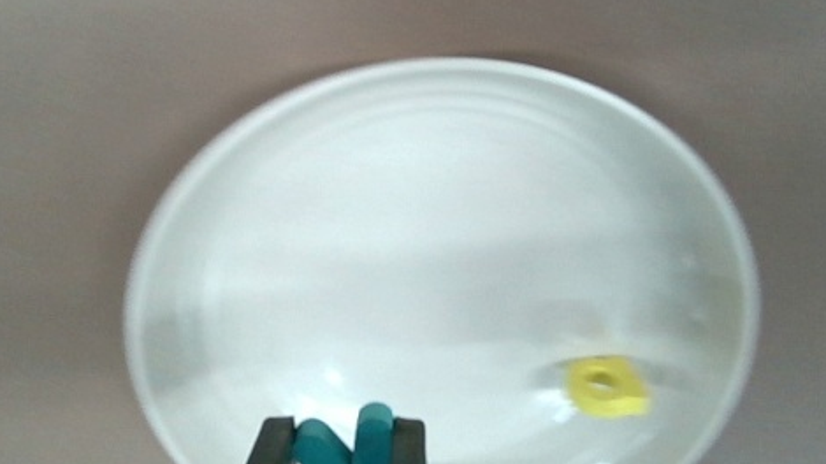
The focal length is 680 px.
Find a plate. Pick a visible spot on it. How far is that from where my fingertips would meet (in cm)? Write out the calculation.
Where the fingertips would meet: at (346, 461), depth ~ 16.4 cm
Plate: at (415, 236), depth ~ 22.1 cm
Forward = object depth - fingertip depth = 22.1 - 16.4 = 5.7 cm
Right of the fingertips ~ 1.9 cm
Down from the fingertips ~ -5.2 cm
Total distance = sqrt(forward**2 + right**2 + down**2) = sqrt(5.7**2 + 1.9**2 + (-5.2)**2) = 7.9 cm
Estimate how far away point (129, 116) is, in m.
0.210
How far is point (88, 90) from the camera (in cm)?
20.7
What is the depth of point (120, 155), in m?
0.216
